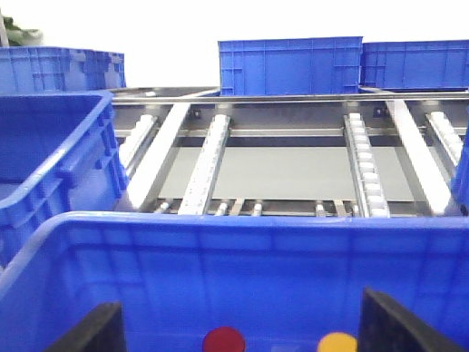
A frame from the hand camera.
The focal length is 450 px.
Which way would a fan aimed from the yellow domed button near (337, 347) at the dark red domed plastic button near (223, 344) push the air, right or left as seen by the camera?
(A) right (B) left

(B)

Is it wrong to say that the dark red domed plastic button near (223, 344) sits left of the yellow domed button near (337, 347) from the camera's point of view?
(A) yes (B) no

(B)

